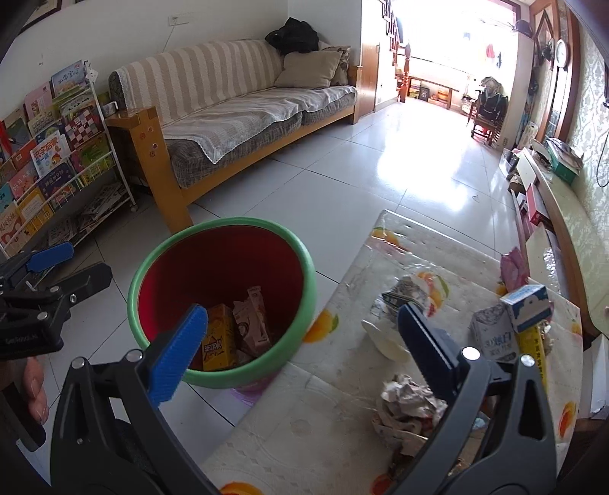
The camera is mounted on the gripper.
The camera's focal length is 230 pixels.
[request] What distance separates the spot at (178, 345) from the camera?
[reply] 7.5 cm
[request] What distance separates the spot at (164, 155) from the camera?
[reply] 73.5 cm
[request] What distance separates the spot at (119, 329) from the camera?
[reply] 64.0 cm
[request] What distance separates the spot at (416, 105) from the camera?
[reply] 301.8 cm
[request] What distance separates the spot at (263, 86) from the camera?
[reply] 156.7 cm
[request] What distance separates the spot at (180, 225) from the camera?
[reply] 94.8 cm
